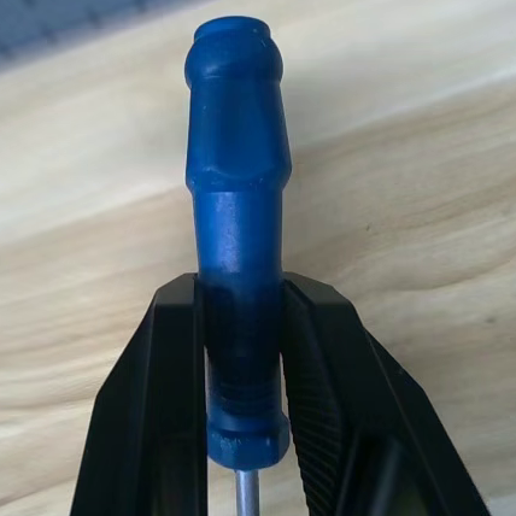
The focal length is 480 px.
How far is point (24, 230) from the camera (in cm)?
22.1
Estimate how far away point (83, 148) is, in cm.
23.2
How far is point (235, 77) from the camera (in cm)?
9.1
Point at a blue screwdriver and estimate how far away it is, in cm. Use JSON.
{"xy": [234, 252], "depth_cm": 9.1}
